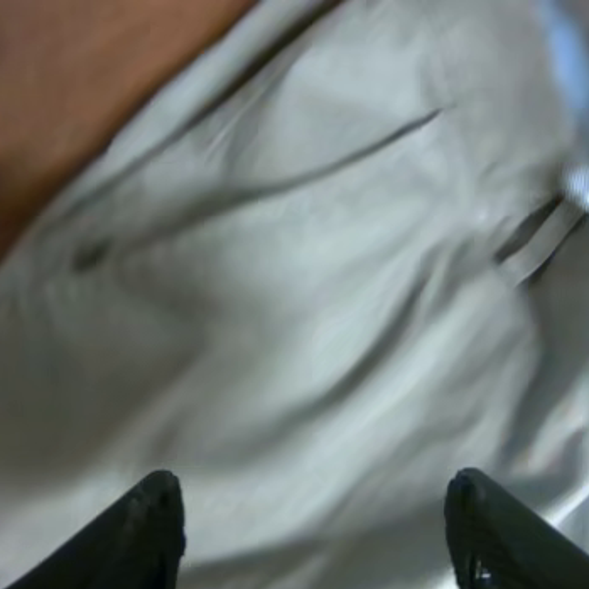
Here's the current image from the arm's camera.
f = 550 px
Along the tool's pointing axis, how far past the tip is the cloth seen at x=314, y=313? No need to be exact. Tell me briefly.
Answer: 114 mm forward.
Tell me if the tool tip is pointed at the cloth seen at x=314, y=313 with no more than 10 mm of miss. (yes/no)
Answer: No.
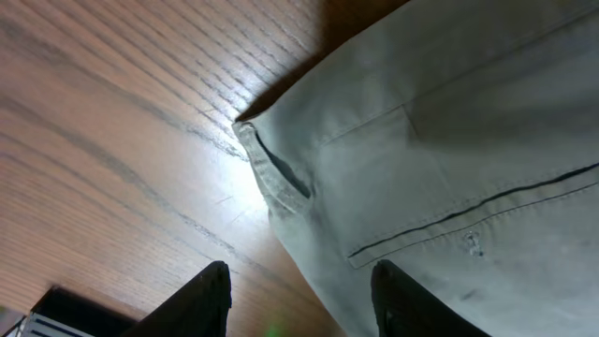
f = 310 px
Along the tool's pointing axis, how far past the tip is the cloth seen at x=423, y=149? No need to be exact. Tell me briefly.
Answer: 67 mm forward.
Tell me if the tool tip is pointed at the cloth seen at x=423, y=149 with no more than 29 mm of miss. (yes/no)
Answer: No.
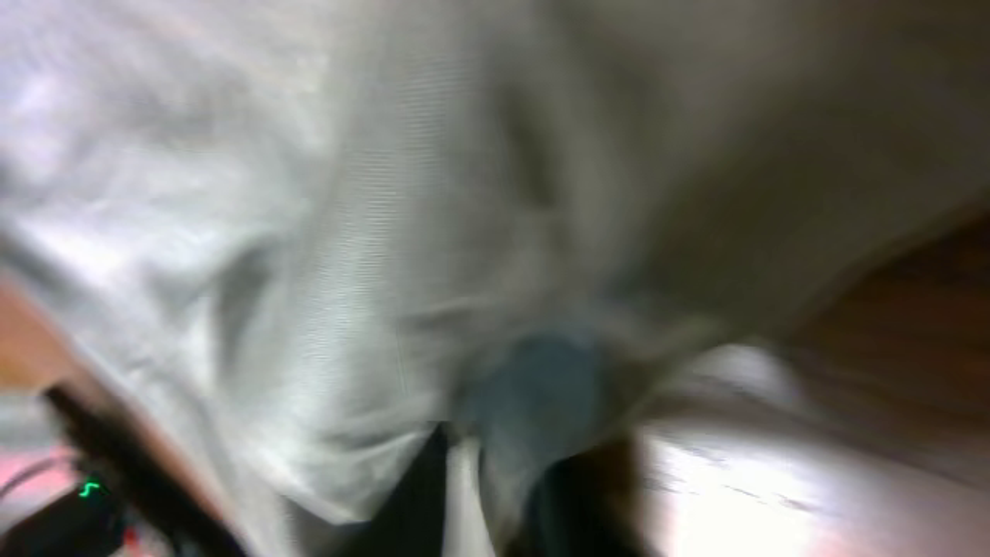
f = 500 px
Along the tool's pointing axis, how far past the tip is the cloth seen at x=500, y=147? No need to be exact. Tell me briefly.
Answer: 22 mm forward.
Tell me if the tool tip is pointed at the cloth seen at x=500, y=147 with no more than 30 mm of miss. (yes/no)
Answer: No.
